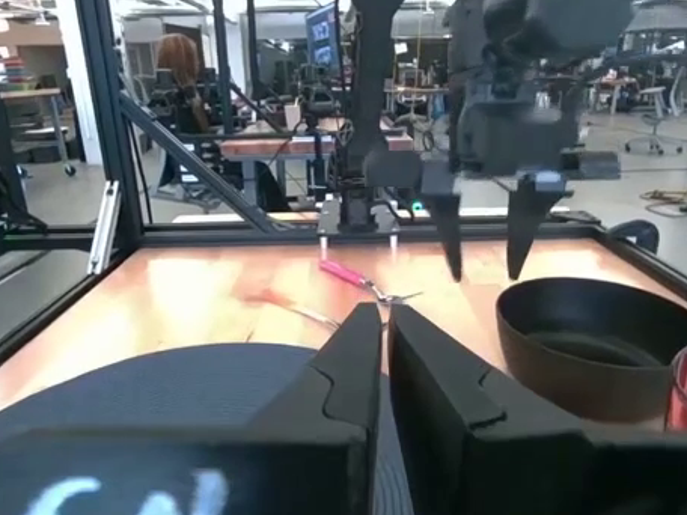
What's the camera depth reading for the spot at column 470, row 323? Give it in cm.
53.1 centimetres.
Between the spot at column 519, row 65 and the spot at column 240, row 289, which is further from where the shot was taken?
The spot at column 240, row 289.
Depth comparison between the spot at column 318, row 277 and the spot at column 167, row 83: which is farther?
The spot at column 167, row 83.
dist the spot at column 318, row 277 to the spot at column 326, row 276? Give it in cm.
1.1 centimetres.
Distance from camera: which is greater, the spot at column 528, row 182 or the spot at column 326, row 276?
The spot at column 326, row 276.
I'd like to know the distance between the spot at column 240, row 289 and the spot at column 167, row 83. Give it in cm.
181.4 centimetres.
